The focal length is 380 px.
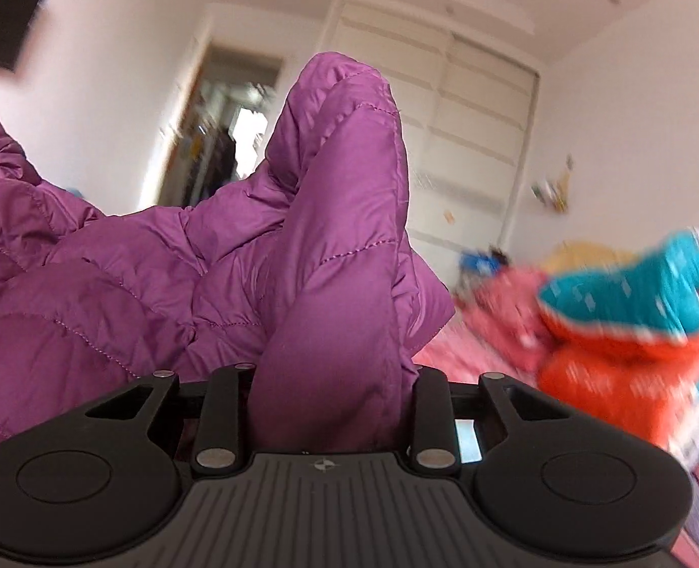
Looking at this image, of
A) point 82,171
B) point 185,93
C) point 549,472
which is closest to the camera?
point 549,472

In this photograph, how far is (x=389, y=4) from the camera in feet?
7.00

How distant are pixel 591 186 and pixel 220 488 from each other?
1983 mm

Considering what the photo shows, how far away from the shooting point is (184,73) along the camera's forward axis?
8.928 feet

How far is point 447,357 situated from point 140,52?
2767 mm

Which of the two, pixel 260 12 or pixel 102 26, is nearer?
pixel 102 26

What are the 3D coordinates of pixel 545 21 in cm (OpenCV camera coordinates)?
(126.8, -168.1, 175.7)

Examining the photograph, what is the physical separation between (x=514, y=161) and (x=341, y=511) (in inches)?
103.95

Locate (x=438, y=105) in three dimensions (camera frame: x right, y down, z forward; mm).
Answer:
(598, -1193, 2280)

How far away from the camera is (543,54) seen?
2063mm

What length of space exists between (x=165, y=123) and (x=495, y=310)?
9.904 ft

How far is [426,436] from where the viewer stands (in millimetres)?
67

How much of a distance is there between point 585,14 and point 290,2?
2.22 metres

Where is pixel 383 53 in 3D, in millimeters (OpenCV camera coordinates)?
(234, -1593, 2259)

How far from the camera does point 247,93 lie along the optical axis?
296.0 cm

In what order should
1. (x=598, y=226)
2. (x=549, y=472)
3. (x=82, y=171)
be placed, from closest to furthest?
(x=549, y=472), (x=598, y=226), (x=82, y=171)

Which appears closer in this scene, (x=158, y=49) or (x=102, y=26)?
(x=102, y=26)

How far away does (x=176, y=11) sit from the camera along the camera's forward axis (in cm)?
214.9

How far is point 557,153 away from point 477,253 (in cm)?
82.6

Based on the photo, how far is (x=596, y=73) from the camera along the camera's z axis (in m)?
1.54

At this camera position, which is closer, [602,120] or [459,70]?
[602,120]

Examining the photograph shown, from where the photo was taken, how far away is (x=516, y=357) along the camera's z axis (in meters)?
0.99

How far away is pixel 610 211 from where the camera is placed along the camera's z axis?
137.0cm
